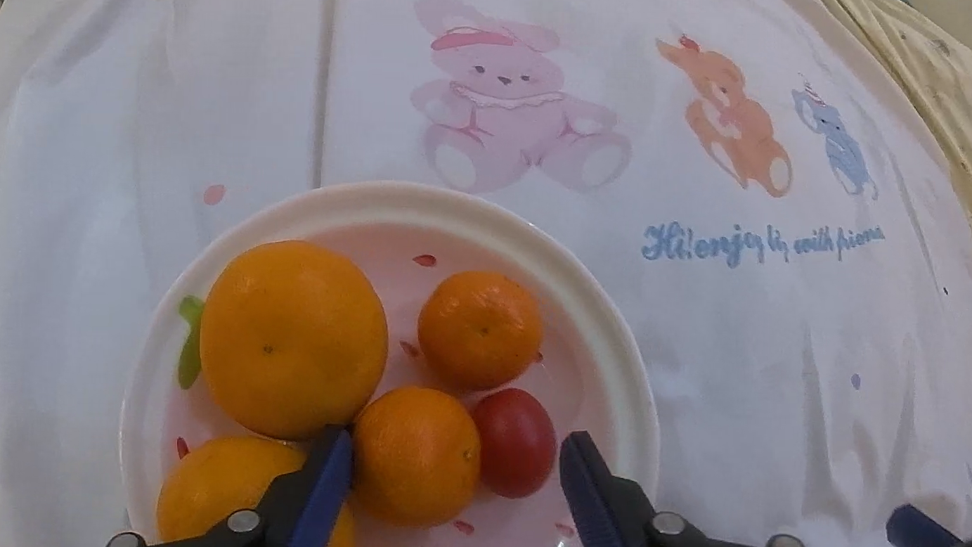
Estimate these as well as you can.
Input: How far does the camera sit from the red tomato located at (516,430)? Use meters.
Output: 0.143 m
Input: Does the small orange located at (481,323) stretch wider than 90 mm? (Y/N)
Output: N
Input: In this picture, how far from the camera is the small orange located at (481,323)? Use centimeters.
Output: 14.2 cm
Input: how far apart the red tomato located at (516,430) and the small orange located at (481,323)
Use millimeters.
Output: 38 mm
